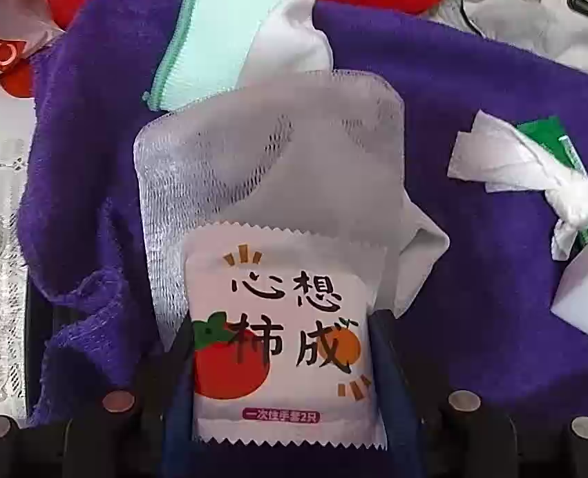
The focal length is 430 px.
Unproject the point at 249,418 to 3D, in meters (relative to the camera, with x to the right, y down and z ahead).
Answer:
(-0.010, 0.040, 0.089)

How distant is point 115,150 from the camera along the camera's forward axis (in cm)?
15.9

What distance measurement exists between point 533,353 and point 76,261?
200mm

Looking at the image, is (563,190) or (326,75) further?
(563,190)

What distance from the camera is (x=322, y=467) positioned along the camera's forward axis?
13.6cm

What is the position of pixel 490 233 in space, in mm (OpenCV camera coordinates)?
(97, -2, 195)

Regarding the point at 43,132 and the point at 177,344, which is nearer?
the point at 177,344

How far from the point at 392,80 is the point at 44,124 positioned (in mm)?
166

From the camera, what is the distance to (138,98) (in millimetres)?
168

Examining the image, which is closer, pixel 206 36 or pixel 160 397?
pixel 160 397

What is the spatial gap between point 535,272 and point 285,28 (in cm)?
16.8

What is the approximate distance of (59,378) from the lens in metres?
0.108

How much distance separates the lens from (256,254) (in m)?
0.119

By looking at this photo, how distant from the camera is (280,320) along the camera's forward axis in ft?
0.349

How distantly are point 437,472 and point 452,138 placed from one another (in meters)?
0.181

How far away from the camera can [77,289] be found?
12.0 centimetres

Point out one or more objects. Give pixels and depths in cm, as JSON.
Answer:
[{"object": "glove sachet", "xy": [285, 348], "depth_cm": 10.1}]

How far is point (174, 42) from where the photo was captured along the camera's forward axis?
0.160 metres
